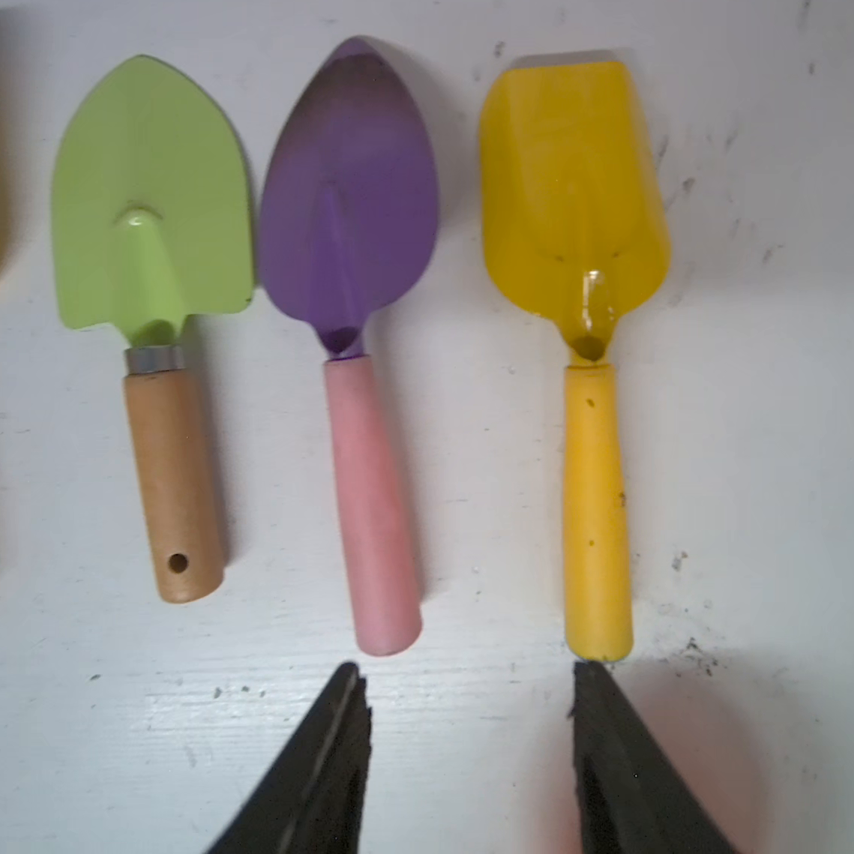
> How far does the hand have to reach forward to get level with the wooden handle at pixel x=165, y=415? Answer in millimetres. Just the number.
93
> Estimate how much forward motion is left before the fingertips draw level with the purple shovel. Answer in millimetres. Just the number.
118
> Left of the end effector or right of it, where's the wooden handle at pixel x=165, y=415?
left
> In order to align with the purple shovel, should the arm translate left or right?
left
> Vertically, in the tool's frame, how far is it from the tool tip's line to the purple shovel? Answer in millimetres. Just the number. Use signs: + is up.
71
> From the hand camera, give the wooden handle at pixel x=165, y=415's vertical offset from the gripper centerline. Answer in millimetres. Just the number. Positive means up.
5
